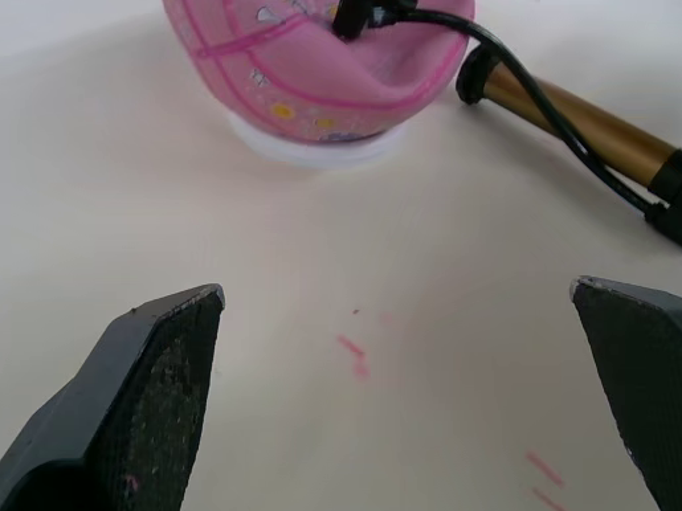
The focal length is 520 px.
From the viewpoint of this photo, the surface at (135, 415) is 6 cm away.
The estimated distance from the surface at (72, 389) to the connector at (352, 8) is 24 cm.
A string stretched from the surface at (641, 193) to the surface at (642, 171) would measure 4 cm.
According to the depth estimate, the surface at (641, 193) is 32 cm from the camera.
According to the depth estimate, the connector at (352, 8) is 25 cm from the camera.
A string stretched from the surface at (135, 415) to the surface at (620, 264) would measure 29 cm.
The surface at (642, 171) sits 29 cm from the camera.
